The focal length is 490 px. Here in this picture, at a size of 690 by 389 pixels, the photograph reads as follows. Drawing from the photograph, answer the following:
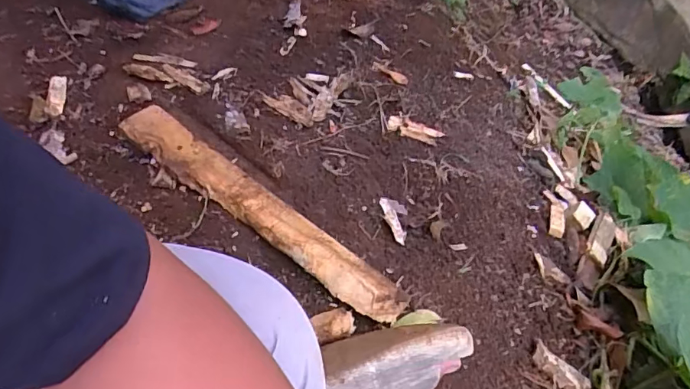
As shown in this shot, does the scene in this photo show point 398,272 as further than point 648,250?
No

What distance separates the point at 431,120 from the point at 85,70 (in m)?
0.566

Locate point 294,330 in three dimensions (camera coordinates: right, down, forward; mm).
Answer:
(-35, 93, 337)

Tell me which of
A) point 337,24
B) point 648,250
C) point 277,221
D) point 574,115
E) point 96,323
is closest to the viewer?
point 96,323

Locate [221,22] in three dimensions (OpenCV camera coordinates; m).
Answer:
(-0.220, -0.306, 0.879)

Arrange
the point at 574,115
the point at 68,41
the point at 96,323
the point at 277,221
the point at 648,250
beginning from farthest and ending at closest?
the point at 574,115 > the point at 68,41 > the point at 648,250 > the point at 277,221 > the point at 96,323

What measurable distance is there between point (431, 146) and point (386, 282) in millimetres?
318

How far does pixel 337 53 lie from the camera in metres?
0.861

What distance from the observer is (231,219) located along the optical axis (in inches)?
24.14

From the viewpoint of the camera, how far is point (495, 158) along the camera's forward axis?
881 mm

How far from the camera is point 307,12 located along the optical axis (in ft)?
3.208

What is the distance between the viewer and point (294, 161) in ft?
2.257

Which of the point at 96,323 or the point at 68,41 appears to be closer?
the point at 96,323

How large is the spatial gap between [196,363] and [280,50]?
27.50 inches

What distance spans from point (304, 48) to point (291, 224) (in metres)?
0.407

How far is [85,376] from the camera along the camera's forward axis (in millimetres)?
244

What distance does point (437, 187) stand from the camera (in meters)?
0.738

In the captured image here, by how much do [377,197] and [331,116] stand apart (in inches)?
6.11

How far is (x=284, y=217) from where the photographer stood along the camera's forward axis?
595mm

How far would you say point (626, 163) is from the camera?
105.1 centimetres

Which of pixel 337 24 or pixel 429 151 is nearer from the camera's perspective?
pixel 429 151

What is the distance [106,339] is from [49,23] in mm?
829

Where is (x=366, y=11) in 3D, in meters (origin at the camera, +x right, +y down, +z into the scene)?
(0.044, -0.372, 1.006)
